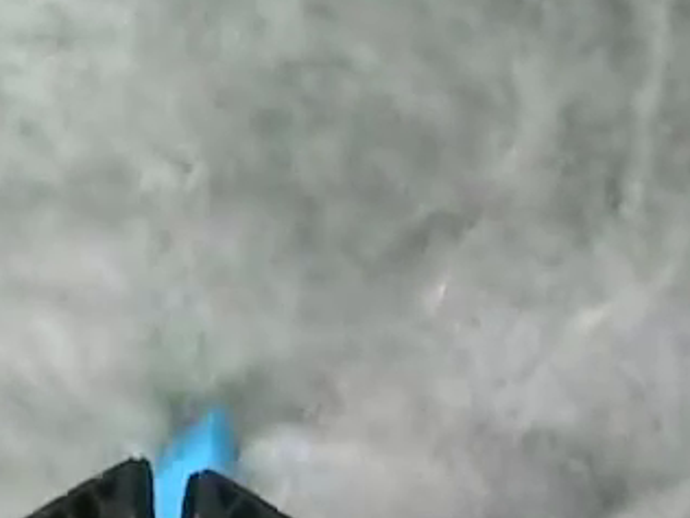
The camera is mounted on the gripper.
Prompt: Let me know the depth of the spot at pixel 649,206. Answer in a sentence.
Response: Along the camera's viewing axis, the spot at pixel 649,206 is 14 centimeters out.

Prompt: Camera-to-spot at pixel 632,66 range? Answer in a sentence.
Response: The distance from the camera to the spot at pixel 632,66 is 14 centimeters.

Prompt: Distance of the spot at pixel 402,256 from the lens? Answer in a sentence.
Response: The range from the camera to the spot at pixel 402,256 is 14 centimeters.

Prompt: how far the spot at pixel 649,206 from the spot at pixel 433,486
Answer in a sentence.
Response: The spot at pixel 433,486 lies at a distance from the spot at pixel 649,206 of about 5 centimeters.

